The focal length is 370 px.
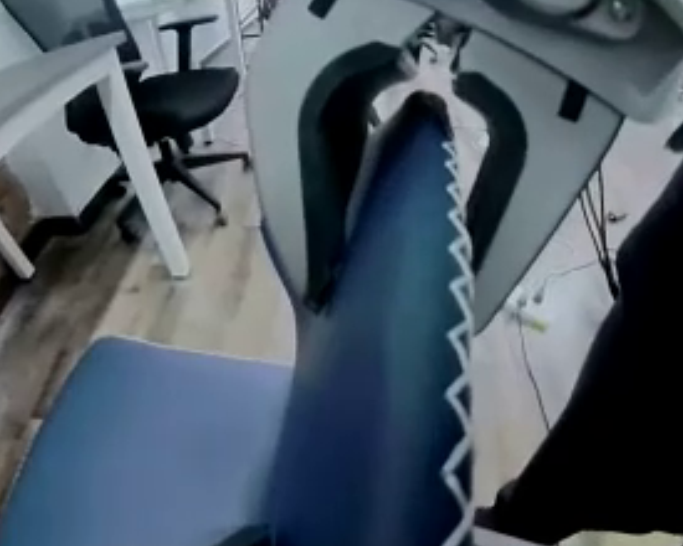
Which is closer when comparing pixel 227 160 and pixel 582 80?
pixel 582 80

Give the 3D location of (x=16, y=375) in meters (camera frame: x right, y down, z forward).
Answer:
(-1.026, 0.279, 0.920)

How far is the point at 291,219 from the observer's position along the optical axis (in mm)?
116

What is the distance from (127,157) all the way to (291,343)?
0.659m

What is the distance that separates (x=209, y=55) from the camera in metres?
2.857

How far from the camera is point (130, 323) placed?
106.2 centimetres

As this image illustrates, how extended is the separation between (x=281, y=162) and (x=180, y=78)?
1.490 meters

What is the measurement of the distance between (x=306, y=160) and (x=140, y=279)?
128.3cm

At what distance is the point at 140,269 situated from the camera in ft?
4.044

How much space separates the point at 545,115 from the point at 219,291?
3.773 feet

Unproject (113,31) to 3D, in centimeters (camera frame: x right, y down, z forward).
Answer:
(-82.6, -93.6, 119.0)

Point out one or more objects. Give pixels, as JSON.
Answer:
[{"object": "blue backrest", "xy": [150, 455]}]

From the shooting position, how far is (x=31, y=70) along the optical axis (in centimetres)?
62.4

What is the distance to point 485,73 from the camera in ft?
0.299

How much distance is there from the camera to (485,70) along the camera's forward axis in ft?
0.298

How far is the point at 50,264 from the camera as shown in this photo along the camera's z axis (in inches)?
49.78

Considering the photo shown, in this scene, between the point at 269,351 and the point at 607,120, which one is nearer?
the point at 607,120
